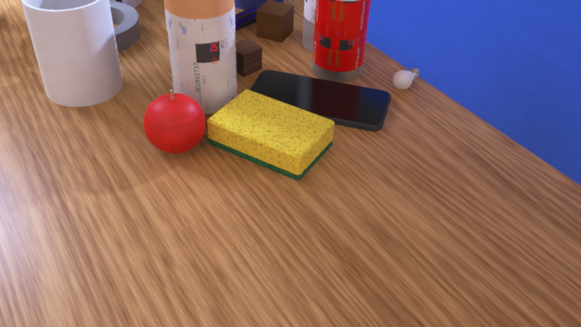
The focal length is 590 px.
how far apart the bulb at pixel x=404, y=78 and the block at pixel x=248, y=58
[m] roughly 0.183 metres
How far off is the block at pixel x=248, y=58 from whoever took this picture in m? roughly 0.691 metres
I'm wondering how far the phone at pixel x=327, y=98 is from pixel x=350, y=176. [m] roughly 0.123 metres
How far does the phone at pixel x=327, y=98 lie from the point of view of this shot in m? roughly 0.657 metres
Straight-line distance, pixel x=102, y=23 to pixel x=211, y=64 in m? roughly 0.128 metres
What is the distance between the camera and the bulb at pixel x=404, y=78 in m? roughly 0.677 metres
